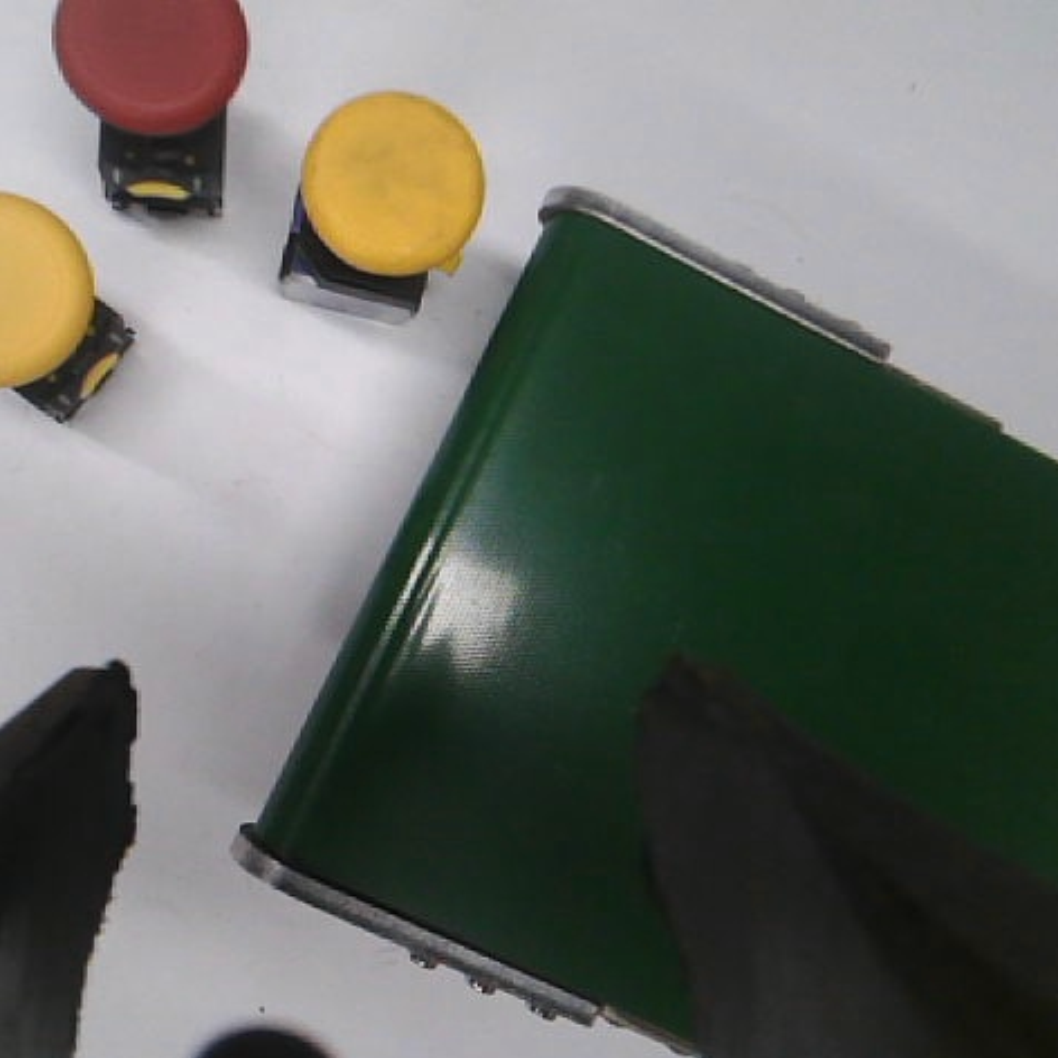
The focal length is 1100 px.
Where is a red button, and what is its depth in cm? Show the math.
Pixel: (155, 66)
Endpoints: (61, 67), (245, 67)
Apparent size = 245 - 61 = 184 px
Real size ≈ 3.6 cm
Depth = focal length × real size / apparent size = 1100 × 3.6 / 184 = 21.5 cm
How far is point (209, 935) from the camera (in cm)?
28.7
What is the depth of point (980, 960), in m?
0.066
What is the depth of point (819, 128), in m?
0.321
